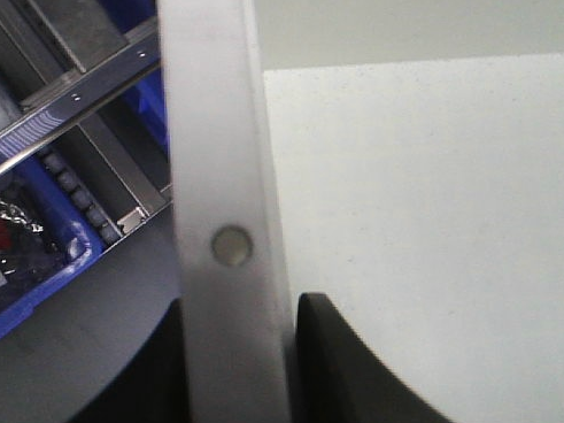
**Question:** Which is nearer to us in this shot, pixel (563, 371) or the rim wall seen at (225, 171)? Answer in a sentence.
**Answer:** The rim wall seen at (225, 171) sits closer.

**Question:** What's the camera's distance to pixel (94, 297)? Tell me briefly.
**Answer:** 109.0 cm, roughly.

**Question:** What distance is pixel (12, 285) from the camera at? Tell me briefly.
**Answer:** Looks like 85.4 cm.

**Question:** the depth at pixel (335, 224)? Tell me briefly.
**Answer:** Maybe 29.3 cm.

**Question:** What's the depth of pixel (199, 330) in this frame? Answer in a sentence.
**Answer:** I'd estimate 8.6 cm.

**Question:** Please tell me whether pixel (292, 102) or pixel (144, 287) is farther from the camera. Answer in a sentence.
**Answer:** It would be pixel (144, 287).

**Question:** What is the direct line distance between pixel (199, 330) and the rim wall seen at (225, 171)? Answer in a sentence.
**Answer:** That's roughly 2.5 cm.

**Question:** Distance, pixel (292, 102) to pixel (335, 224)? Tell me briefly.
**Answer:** Somewhere around 7.1 cm.

